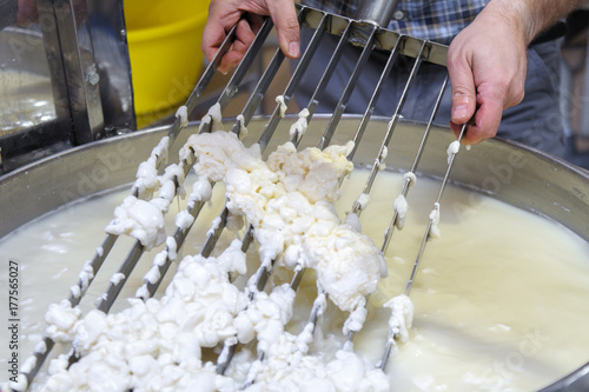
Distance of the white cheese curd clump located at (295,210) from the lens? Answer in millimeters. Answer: 1091 mm
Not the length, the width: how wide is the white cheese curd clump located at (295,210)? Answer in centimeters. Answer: 15.6 cm
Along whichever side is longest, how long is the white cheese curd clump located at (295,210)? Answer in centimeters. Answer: 26.0 cm
